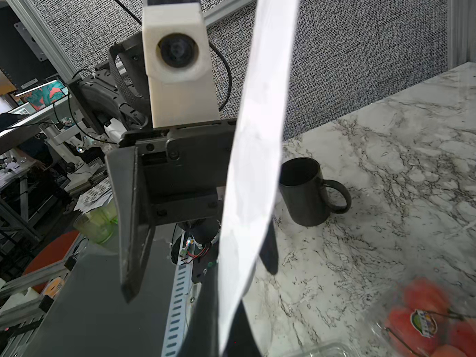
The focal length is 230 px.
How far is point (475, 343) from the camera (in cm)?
22.5
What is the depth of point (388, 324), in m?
0.269
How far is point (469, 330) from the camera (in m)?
0.236
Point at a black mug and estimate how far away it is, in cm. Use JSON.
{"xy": [302, 185], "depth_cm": 41.2}
